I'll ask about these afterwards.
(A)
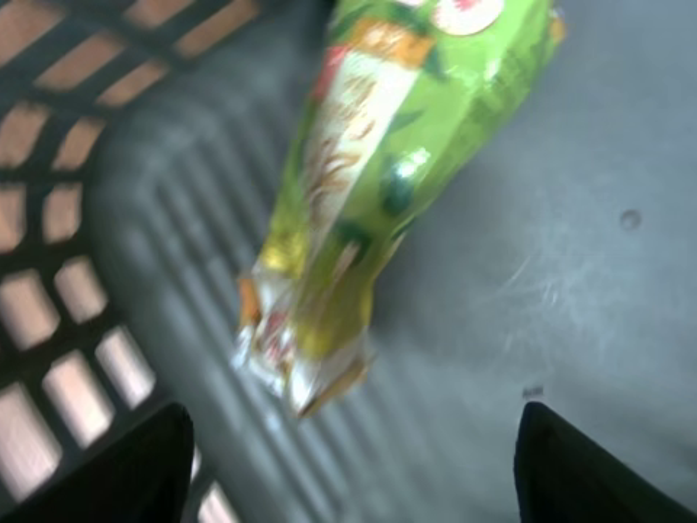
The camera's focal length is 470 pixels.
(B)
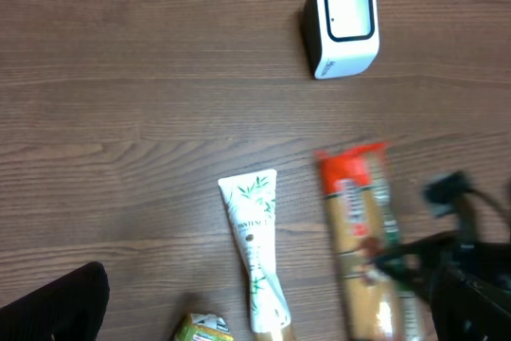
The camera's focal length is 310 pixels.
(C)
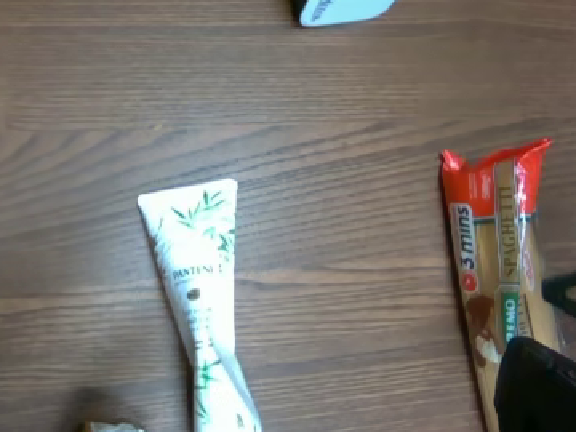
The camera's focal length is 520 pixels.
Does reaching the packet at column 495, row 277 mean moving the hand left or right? Going by the photo, right.
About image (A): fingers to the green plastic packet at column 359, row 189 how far roughly 5.3 centimetres
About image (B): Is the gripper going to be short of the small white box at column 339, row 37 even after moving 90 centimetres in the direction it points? no
